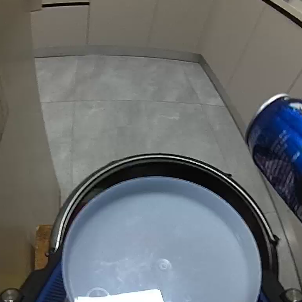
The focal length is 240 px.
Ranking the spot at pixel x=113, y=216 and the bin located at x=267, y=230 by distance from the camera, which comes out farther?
bin located at x=267, y=230
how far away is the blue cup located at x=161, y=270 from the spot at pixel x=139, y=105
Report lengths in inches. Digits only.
51.2
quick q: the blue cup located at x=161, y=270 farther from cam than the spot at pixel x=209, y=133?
No
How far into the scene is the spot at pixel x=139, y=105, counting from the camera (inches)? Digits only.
52.8
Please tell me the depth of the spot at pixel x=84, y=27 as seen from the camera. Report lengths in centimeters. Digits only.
141.1
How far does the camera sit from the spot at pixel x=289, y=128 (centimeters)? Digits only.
13.0
